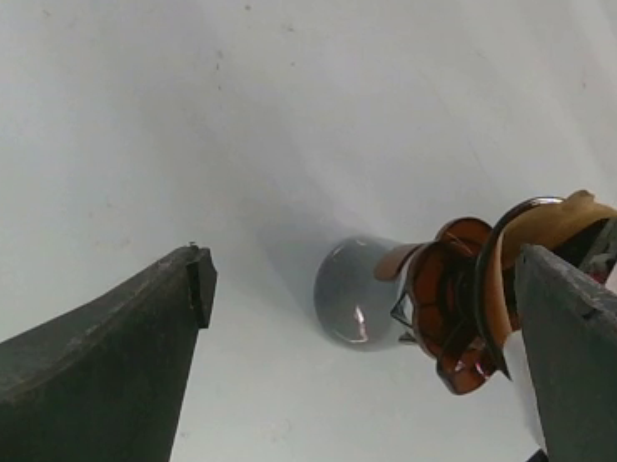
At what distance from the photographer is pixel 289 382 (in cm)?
49.5

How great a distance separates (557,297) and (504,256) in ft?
0.706

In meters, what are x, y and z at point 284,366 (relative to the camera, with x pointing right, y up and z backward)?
(-0.017, -0.099, -0.494)

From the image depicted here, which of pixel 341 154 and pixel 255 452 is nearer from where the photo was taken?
pixel 255 452

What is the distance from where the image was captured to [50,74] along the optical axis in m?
0.442

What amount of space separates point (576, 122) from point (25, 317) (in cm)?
52.5

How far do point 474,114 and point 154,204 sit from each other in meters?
0.301

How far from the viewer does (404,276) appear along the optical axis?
0.402m

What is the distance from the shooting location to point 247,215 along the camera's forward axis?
19.34 inches

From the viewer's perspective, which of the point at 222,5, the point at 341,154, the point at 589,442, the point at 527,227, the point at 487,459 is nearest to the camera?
the point at 589,442

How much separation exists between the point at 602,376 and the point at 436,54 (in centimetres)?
51.9

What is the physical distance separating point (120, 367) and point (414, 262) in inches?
11.88

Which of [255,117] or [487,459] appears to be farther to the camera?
[487,459]

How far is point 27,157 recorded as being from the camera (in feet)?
1.420

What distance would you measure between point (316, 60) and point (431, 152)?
5.09 inches

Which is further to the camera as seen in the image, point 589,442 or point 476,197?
point 476,197

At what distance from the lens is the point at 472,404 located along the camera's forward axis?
1.842 feet

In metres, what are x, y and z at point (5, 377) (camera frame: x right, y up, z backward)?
(-0.036, -0.017, -0.083)

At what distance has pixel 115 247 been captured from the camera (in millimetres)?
451

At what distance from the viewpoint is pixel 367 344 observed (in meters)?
0.513

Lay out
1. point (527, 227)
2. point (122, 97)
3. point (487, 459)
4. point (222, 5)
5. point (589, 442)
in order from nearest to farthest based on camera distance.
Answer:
1. point (589, 442)
2. point (527, 227)
3. point (122, 97)
4. point (222, 5)
5. point (487, 459)

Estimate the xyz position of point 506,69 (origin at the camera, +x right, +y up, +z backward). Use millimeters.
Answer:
(192, 157, -608)

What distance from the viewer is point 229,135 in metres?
0.489
